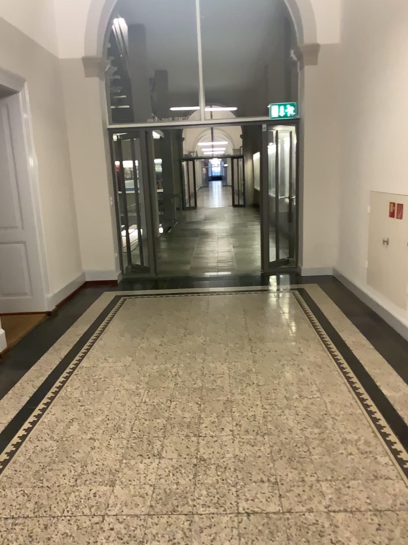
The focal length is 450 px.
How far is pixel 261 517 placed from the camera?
1.96 meters

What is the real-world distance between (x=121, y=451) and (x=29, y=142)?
3.55 meters

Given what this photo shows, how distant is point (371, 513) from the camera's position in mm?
1961

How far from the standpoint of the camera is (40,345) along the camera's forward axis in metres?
4.09

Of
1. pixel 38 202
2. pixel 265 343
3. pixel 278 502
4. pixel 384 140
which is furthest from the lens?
pixel 38 202

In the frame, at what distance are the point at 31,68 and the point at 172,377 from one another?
12.4ft

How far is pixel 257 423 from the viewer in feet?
8.77

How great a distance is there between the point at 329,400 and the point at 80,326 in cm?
264

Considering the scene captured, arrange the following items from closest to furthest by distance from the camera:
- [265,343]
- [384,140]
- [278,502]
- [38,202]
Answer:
[278,502]
[265,343]
[384,140]
[38,202]

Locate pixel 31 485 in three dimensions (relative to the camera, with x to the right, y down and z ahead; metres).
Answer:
(-0.85, 1.08, 2.22)

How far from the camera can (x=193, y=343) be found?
3998 millimetres

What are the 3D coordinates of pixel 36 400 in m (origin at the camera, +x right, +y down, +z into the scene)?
(-1.13, 0.90, 3.05)

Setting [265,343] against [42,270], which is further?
[42,270]

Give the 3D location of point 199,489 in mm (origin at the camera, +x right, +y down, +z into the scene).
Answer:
(-16, 1061, 2143)

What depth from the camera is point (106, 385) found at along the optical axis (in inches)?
128

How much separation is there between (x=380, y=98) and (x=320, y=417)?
3110mm

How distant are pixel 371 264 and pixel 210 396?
8.58 feet

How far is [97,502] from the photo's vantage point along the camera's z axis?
2.09m

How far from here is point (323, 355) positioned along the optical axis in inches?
141

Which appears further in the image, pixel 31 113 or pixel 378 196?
pixel 31 113

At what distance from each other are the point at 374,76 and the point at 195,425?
12.1ft

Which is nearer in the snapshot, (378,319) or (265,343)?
(265,343)

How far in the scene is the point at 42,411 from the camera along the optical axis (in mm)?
2918
